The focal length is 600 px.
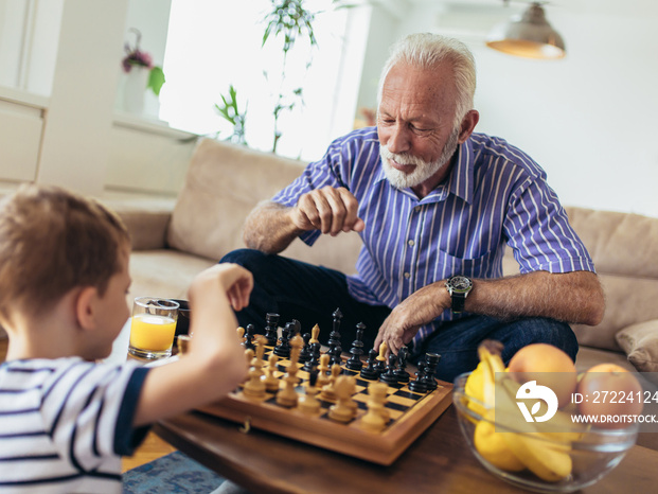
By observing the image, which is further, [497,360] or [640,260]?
[640,260]

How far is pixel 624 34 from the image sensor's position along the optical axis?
625 cm

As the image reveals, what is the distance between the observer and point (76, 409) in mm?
677

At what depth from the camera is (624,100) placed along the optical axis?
616 centimetres

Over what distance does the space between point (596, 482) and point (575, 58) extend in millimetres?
6411

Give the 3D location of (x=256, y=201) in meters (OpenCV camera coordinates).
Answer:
(-0.32, -0.20, 2.68)

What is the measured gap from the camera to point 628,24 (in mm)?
6243

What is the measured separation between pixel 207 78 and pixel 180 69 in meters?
0.31

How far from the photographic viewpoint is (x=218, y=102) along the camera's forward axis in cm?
449

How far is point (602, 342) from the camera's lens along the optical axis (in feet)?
7.10

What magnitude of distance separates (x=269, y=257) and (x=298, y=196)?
0.23 m

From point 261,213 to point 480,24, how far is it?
611 cm

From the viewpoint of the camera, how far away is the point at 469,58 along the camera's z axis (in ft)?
5.60

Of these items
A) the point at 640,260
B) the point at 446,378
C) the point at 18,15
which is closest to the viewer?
the point at 446,378

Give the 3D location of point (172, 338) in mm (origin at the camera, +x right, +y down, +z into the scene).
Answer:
(-333, 195, 1271)

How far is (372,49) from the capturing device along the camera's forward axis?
6.83 meters

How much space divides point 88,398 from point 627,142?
6483 mm

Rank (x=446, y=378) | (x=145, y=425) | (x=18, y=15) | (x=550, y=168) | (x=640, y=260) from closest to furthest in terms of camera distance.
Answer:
(x=145, y=425) → (x=446, y=378) → (x=640, y=260) → (x=18, y=15) → (x=550, y=168)

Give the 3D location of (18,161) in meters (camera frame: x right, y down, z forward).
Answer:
(-1.28, -0.35, 2.46)

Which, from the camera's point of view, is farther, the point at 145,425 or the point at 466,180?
the point at 466,180

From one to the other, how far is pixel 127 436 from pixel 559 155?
21.3 feet

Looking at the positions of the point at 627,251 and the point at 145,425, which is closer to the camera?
the point at 145,425

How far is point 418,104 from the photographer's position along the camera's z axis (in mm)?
1608
